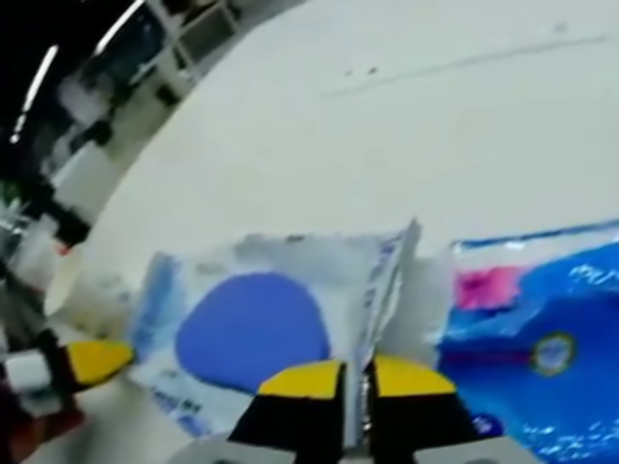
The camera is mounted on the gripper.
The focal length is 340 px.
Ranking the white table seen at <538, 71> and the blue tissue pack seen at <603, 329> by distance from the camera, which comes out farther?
The white table
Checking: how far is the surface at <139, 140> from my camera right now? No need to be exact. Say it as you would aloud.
Three hundred seventy-one centimetres
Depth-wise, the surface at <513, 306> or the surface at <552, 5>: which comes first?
The surface at <513, 306>
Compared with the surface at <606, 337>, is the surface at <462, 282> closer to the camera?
No
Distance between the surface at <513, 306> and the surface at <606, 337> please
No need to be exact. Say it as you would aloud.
Four centimetres
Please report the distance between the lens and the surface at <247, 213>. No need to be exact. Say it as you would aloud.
Twenty-eight centimetres
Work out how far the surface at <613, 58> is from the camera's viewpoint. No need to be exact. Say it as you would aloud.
Sixteen centimetres
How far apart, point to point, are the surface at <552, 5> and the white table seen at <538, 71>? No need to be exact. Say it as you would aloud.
Fifteen centimetres
